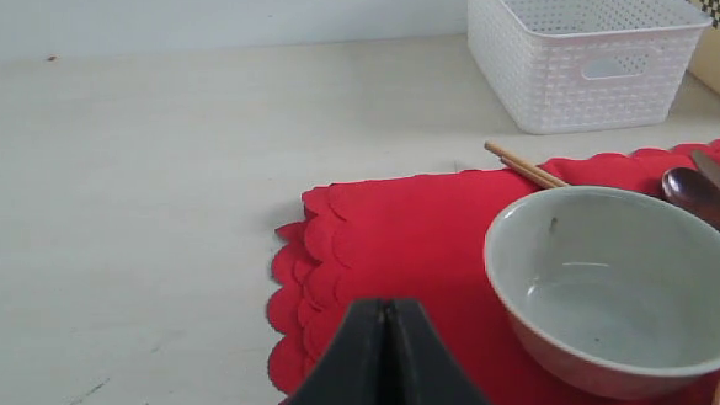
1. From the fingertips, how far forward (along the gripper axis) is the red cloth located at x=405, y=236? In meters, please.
0.252 m.
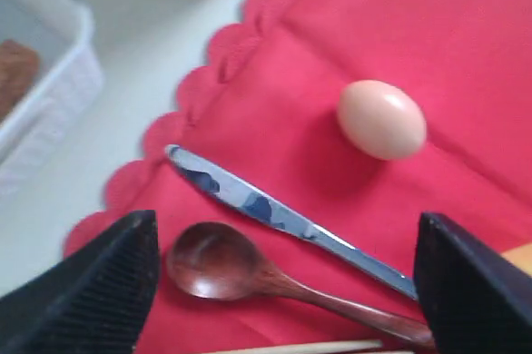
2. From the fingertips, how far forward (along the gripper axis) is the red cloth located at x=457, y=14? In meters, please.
0.218 m.
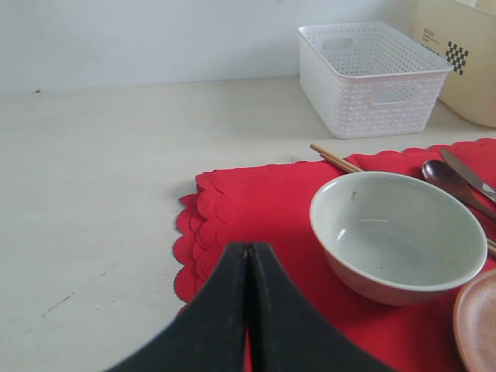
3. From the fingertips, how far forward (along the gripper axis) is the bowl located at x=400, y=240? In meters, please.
0.202 m.
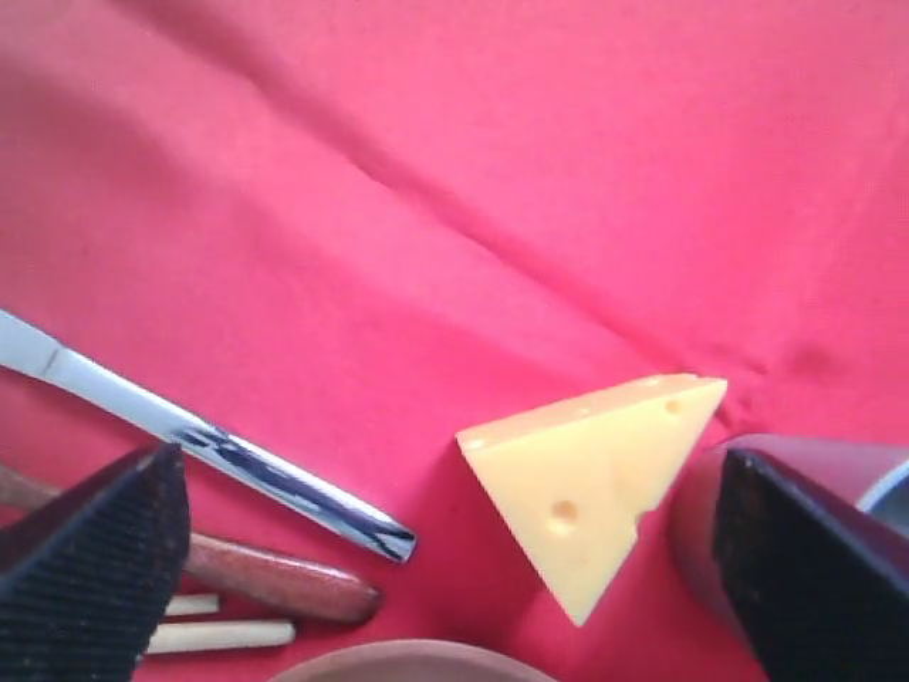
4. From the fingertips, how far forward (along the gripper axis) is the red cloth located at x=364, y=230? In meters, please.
0.095 m.
